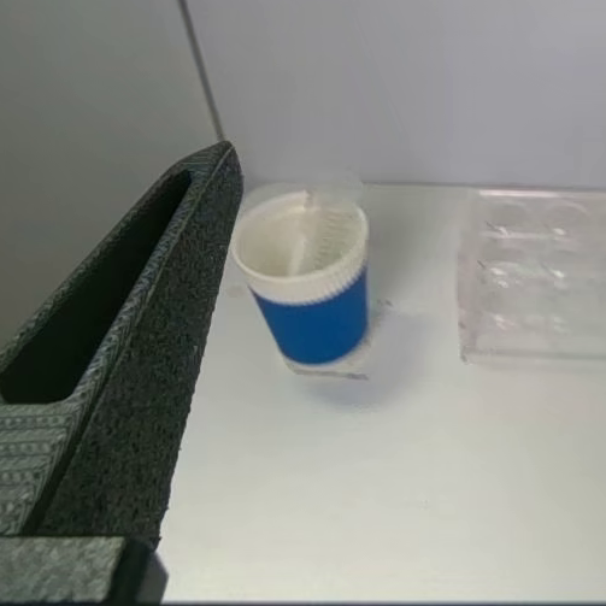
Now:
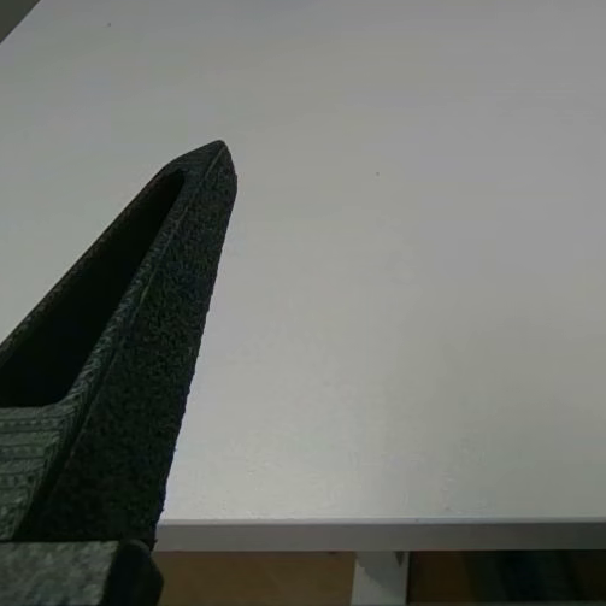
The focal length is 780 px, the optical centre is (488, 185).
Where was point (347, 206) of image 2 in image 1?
out of view
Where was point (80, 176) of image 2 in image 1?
out of view
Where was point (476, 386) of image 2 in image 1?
out of view
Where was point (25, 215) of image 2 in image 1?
out of view
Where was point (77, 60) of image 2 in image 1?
out of view
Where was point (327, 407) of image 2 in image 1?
out of view
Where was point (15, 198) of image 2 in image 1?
out of view
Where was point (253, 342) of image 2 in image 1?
out of view
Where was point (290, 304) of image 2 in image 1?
out of view
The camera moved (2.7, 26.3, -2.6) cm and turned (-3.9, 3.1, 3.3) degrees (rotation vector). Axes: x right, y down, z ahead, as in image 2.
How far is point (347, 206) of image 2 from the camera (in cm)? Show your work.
Same point in image 1: out of view, so can't triangulate
Depth by eye ≈ 30.8 cm
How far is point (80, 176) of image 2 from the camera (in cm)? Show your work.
Same point in image 1: out of view, so can't triangulate
Depth by eye ≈ 33.1 cm
